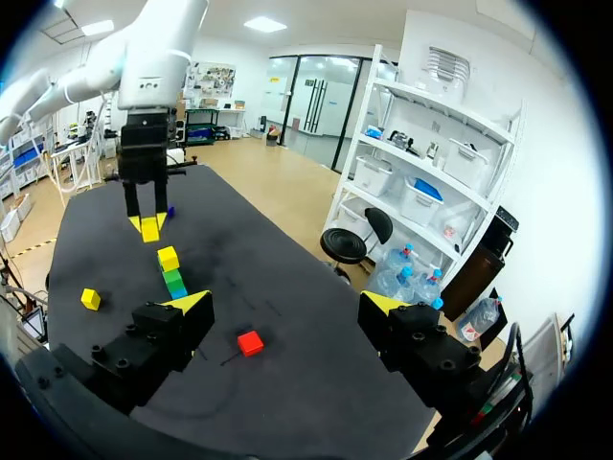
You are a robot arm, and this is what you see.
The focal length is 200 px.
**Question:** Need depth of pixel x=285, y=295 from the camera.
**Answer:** 40 cm

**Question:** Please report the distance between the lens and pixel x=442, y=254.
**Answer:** 124 cm

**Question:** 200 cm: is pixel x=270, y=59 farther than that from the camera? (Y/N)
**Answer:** Y

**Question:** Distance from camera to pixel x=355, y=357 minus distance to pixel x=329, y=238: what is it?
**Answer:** -96 cm

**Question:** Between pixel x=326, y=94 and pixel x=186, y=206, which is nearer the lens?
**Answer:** Pixel x=186, y=206

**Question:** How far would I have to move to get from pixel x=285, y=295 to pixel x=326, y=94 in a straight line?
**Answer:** 365 cm

